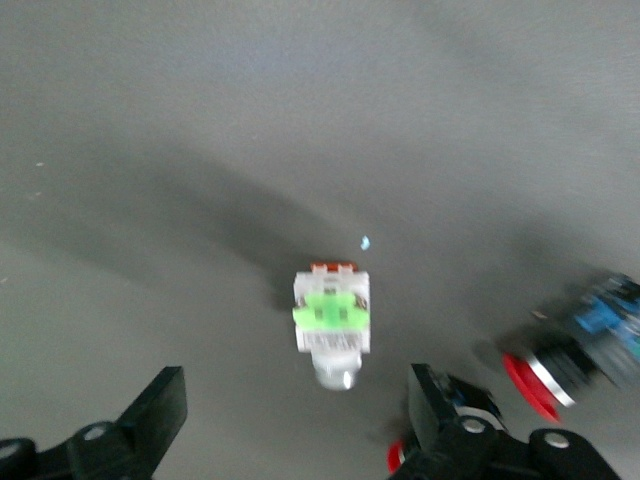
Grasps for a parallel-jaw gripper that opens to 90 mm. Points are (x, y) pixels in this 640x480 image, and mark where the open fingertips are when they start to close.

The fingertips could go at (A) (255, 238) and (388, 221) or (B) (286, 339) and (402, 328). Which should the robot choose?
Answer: B

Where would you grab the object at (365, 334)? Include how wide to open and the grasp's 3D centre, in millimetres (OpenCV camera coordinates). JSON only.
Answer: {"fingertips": [[284, 317], [389, 316]], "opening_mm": 58, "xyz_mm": [7, 40, 212]}

